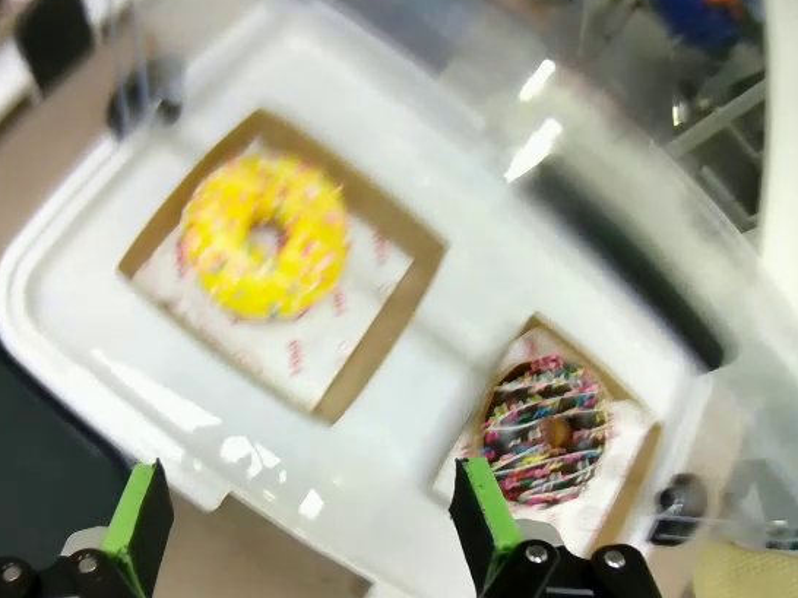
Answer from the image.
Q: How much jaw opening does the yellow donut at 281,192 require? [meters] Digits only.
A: 0.091
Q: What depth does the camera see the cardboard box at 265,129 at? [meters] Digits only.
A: 0.307
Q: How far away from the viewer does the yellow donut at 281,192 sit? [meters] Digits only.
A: 0.286
